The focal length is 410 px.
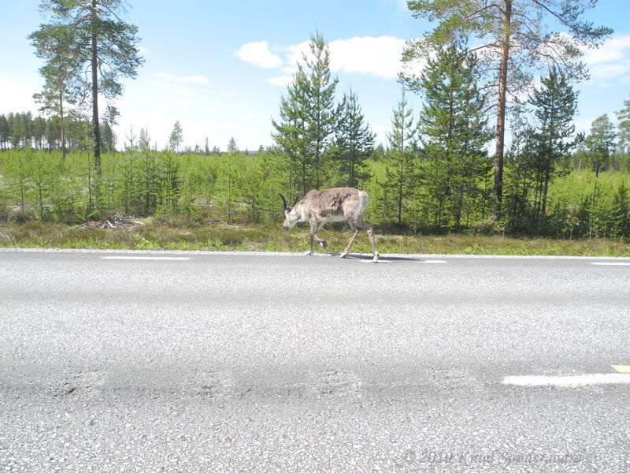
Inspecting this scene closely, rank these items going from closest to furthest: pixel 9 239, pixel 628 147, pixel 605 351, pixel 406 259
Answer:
pixel 605 351
pixel 406 259
pixel 9 239
pixel 628 147

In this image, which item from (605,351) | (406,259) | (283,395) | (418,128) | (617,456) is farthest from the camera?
(418,128)

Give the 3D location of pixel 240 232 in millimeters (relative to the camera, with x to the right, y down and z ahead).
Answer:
(-2842, -135, 15766)

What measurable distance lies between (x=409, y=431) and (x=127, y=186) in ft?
72.9

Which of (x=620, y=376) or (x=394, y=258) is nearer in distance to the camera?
(x=620, y=376)

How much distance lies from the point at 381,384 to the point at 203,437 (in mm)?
1641

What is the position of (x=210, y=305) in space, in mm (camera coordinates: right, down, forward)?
(-1515, 1000, 5992)

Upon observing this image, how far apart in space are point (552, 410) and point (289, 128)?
60.9 feet

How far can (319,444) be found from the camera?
9.69 feet

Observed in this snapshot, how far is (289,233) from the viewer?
1753cm

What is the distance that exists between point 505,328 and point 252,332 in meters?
3.19

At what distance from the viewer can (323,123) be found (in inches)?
813

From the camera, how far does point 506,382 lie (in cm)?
386

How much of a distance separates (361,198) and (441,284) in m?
3.54

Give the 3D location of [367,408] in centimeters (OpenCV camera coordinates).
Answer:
(43, 142, 341)

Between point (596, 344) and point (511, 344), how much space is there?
99cm

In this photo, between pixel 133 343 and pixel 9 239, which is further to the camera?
pixel 9 239

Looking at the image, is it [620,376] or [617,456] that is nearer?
[617,456]

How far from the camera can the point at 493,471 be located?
107 inches

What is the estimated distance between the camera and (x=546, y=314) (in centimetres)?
583

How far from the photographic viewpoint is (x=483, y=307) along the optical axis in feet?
20.1

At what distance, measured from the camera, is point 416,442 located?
2.99 m

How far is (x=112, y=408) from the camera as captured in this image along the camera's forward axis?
11.0ft
